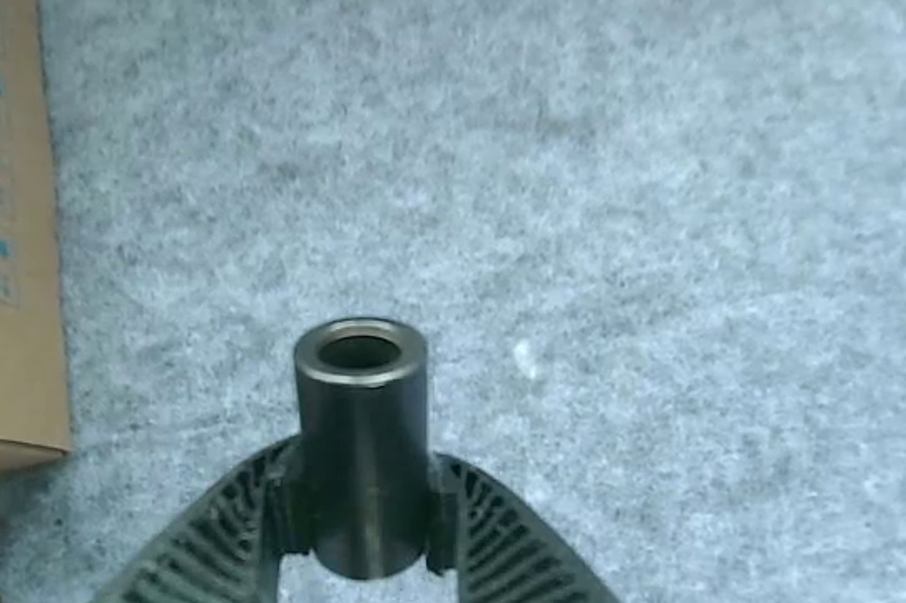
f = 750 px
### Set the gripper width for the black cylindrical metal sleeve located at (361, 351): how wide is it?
1.8 cm

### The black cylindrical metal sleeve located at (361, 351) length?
3.9 cm

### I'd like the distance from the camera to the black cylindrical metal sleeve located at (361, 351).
11.3 cm

